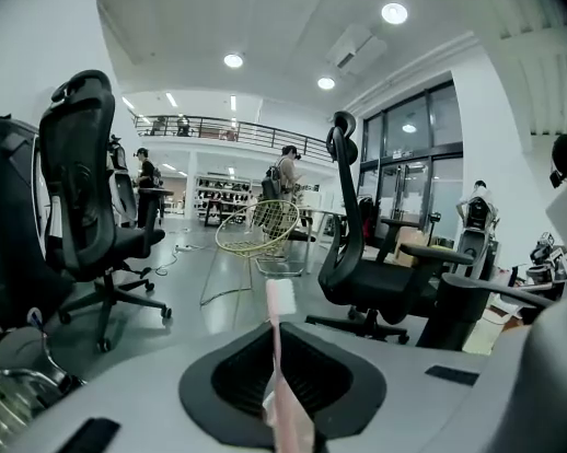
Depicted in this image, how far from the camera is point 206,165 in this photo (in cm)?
501.6

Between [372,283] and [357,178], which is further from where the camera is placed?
[357,178]

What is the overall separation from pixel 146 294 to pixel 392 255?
4.201 metres

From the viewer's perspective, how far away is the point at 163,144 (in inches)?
163.43

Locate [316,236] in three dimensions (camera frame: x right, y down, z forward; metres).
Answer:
(0.385, 0.117, 1.884)

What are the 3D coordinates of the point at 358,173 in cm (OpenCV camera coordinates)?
(250.6, -180.0, 525.4)

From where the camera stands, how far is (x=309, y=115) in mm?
5489

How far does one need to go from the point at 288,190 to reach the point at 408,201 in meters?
3.378

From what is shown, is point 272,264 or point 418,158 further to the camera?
point 418,158

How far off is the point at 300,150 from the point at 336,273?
5.790 metres

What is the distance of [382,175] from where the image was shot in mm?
4446

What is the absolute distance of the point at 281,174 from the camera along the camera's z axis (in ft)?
7.082

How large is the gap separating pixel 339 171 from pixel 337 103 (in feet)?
21.272

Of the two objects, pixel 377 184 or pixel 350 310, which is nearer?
pixel 350 310

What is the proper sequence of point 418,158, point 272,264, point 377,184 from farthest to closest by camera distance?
point 377,184 → point 418,158 → point 272,264

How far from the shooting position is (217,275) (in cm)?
140.6

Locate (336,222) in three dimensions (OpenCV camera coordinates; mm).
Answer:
(246, -20, 754)

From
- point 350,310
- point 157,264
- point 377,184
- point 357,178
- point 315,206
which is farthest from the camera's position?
point 357,178

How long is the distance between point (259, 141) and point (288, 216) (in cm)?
453.5

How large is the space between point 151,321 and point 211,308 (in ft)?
1.212

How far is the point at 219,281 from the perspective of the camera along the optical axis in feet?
4.226

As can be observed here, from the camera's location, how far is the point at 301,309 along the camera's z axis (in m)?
1.076

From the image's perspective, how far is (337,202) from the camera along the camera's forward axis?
18.610 ft
